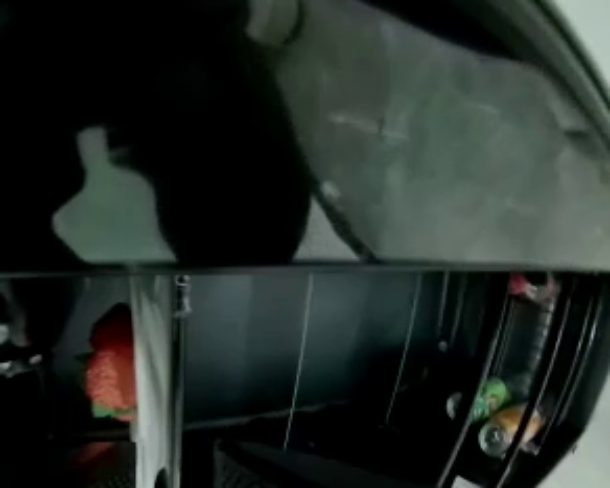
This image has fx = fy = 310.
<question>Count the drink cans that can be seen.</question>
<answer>There are two drink cans.</answer>
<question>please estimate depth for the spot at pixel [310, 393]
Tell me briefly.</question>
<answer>Depth: 426 millimeters.</answer>
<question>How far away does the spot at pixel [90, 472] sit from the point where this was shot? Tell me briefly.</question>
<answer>Estimated at 57 millimeters.</answer>
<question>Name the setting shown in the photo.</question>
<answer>inside what looks like a fridge</answer>
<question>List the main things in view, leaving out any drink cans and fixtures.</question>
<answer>red strawberry-like item, clear item with a red end</answer>
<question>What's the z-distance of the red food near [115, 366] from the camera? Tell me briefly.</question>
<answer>I'd estimate 108 millimeters.</answer>
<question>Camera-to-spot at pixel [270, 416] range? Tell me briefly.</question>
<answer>Approximately 395 millimeters.</answer>
